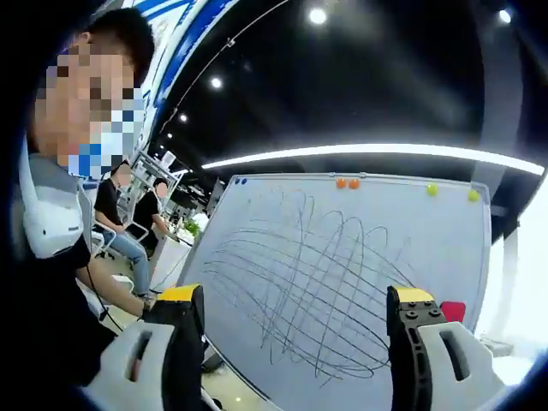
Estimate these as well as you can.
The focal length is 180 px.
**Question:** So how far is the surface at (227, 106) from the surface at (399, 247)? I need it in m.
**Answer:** About 3.093 m

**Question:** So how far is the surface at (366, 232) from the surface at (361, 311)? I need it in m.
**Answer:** About 0.166 m

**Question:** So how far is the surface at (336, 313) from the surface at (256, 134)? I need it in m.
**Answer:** About 3.045 m

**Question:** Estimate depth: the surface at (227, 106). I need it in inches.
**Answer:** About 99.3 in

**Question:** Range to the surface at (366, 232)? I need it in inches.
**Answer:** About 14.2 in

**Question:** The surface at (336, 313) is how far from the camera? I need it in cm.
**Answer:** About 30.1 cm

